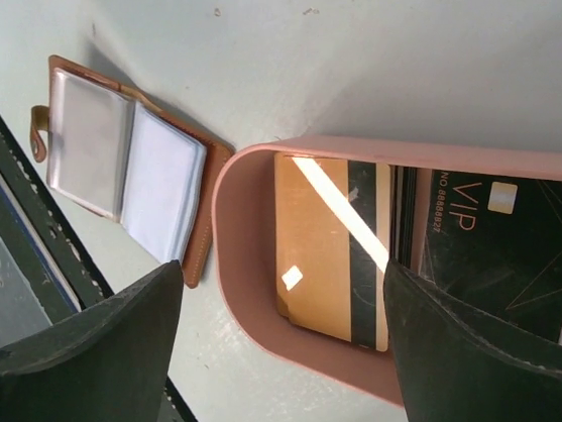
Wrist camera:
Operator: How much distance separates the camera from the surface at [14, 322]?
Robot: about 20.9 in
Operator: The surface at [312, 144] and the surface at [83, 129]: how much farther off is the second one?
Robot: about 4.9 in
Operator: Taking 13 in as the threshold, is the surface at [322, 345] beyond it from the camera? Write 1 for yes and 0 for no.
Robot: 0
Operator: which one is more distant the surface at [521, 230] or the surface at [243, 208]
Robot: the surface at [243, 208]
